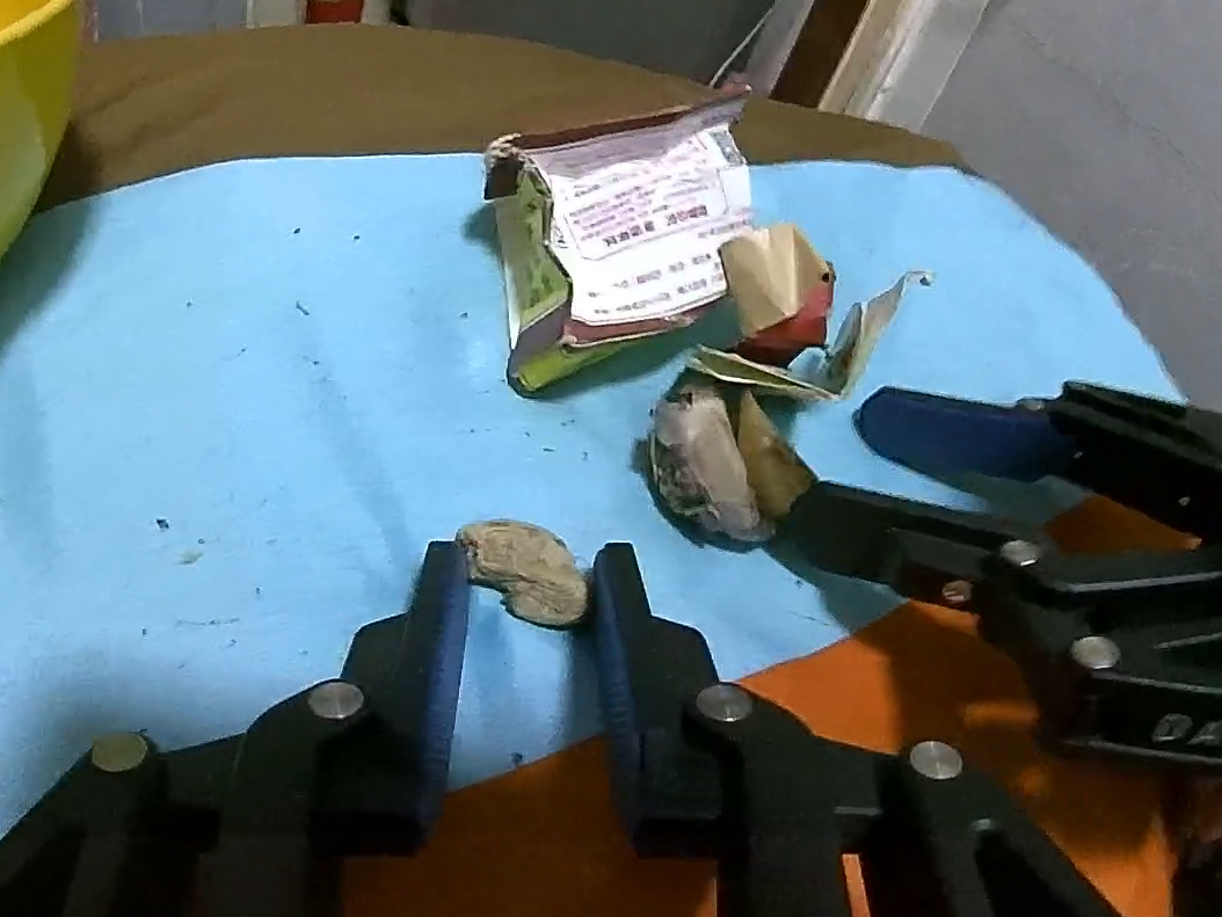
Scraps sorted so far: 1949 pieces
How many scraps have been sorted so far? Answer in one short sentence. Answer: So far, 1949 pieces have been sorted.
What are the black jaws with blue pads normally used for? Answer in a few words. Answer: Gripping and picking up objects
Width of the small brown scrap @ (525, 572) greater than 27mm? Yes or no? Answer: no
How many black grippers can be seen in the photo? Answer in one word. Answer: Two
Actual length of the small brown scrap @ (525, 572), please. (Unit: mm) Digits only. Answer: 25
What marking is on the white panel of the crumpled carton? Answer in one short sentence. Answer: The white panel has lines of printed text on it.
